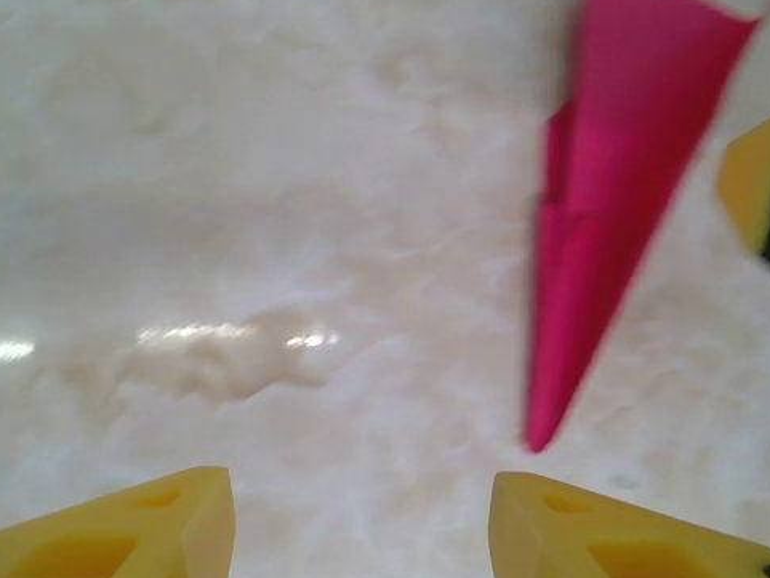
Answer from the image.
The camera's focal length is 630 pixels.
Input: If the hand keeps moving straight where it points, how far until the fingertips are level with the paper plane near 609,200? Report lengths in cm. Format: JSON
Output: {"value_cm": 17.0}
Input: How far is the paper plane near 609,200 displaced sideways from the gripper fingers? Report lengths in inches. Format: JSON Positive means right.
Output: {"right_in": 3.9}
